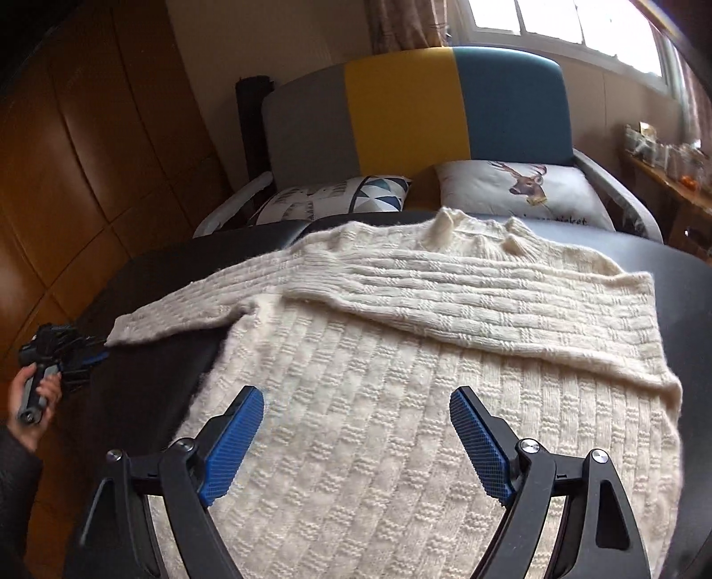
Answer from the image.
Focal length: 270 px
**Find a cream knit sweater and give the pixel. Write "N/A" for anything that's not in the picture.**
401,379

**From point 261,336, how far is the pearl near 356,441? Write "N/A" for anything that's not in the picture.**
N/A

**Tell me which of point 243,347 and point 476,486 sits nearer to the lens.**
Point 476,486.

